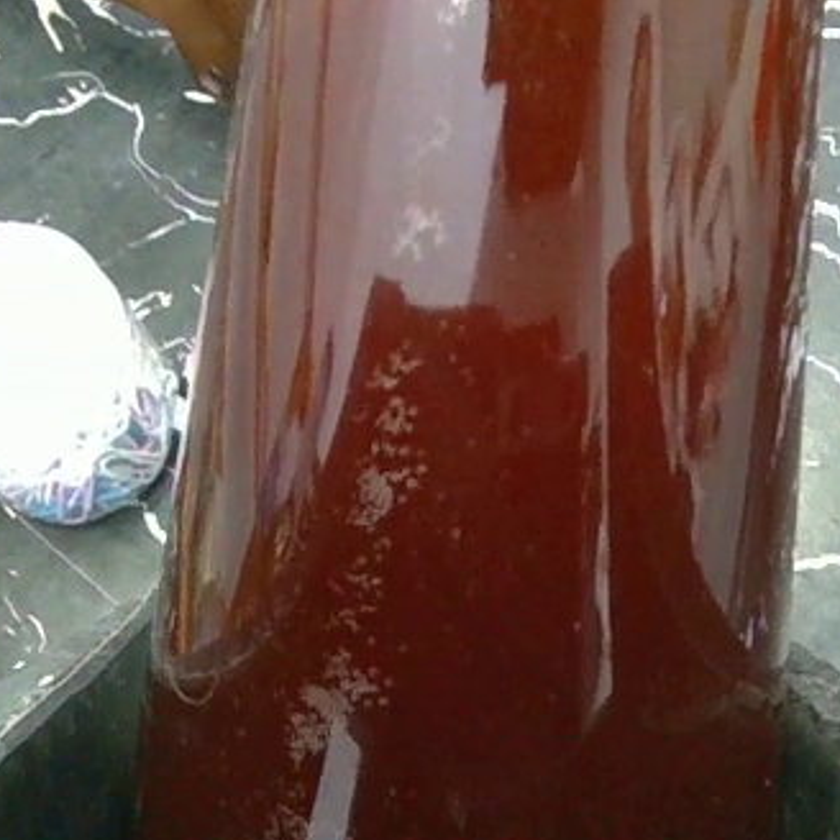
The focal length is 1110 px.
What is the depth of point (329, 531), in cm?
8.6
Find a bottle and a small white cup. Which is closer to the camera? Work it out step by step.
Bottle: pixel (459, 726), depth ≈ 8.7 cm
Small white cup: pixel (21, 385), depth ≈ 25.9 cm
Comparison: 8.7 < 25.9
Closer to the camera: bottle
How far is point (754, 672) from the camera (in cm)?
9.9
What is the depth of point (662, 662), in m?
0.09
